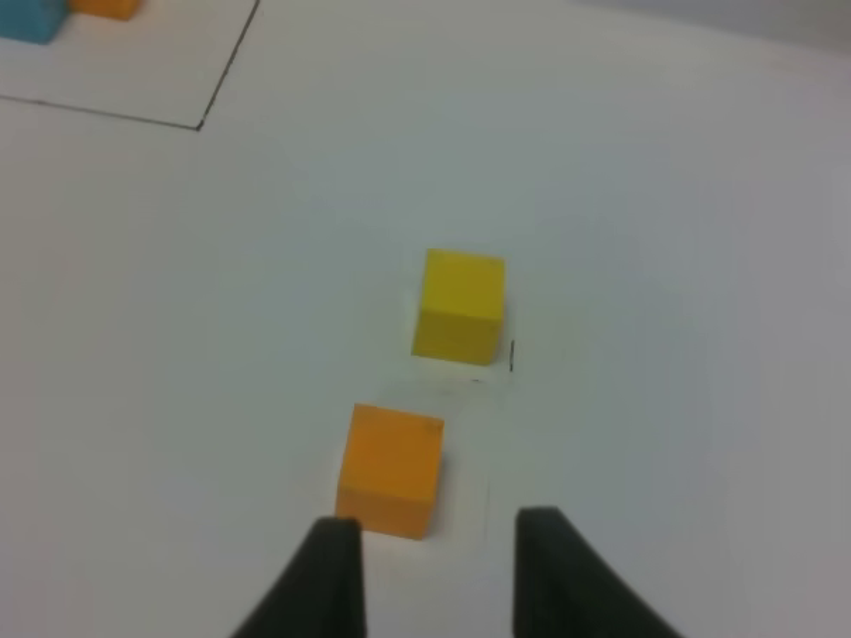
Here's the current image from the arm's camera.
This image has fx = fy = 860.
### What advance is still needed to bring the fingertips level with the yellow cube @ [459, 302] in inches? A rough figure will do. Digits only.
11

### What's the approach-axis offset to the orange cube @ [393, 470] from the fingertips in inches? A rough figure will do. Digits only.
8

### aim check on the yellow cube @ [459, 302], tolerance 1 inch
no

